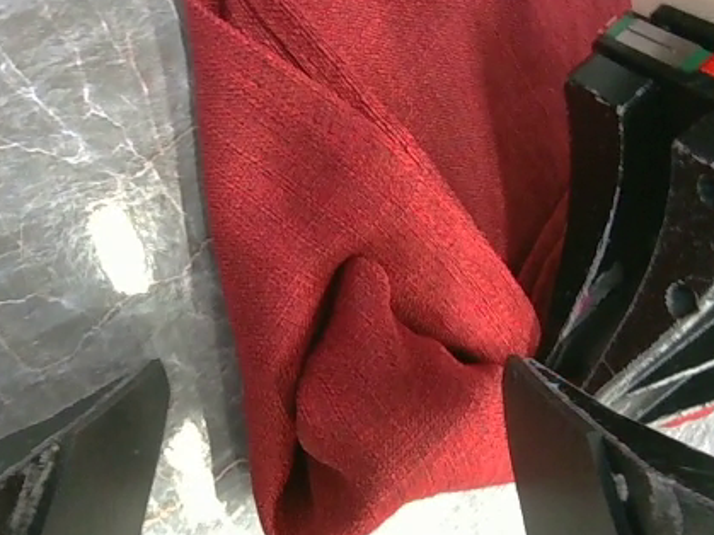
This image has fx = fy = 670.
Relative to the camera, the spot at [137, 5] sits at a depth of 5.6 in.
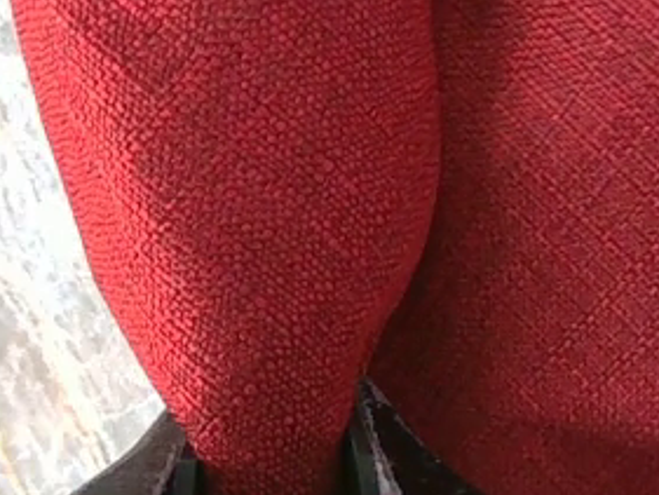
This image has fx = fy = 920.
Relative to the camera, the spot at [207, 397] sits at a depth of 4.3 in.
